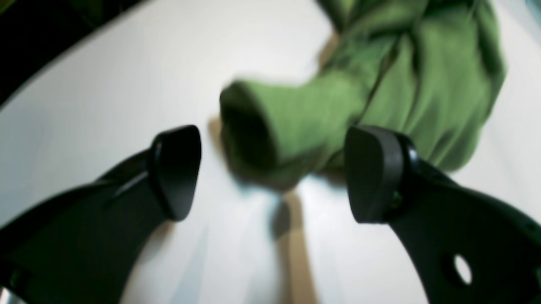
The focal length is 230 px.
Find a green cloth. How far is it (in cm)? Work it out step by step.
Position in the image: (408, 79)
Opposite edges: (220, 102), (505, 74)
Size in the image = √((505 - 220)² + (102 - 74)²) = 286 px
True size ≈ 17.1 cm
Depth = focal length × true size / size in the image = 230 × 17.1 / 286 = 13.8 cm
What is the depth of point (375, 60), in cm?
14.9
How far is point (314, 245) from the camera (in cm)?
15.7
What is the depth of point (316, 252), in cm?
15.6
